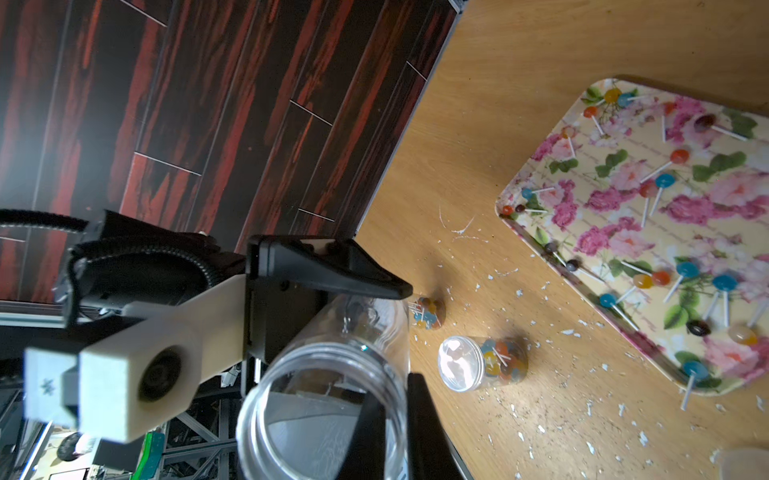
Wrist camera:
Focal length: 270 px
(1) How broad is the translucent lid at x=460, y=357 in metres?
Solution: 0.051m.
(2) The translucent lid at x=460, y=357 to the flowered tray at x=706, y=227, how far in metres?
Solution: 0.268m.
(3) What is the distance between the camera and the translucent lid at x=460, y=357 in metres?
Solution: 0.302m.
